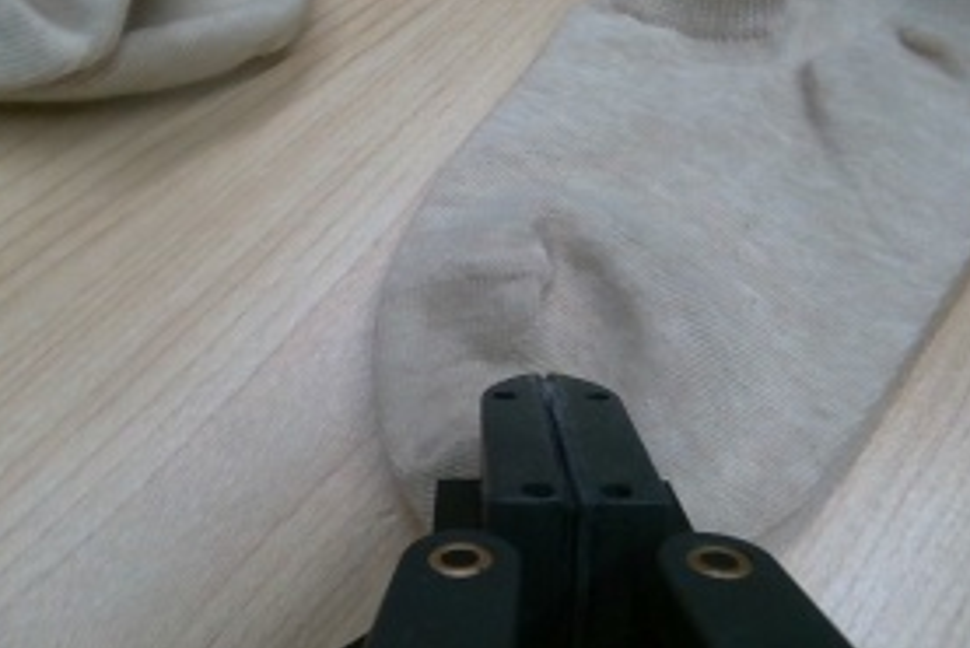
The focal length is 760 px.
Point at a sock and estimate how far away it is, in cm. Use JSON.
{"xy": [695, 236], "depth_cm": 12.4}
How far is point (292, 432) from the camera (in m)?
0.12
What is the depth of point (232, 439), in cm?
11.4
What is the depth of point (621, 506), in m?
0.07
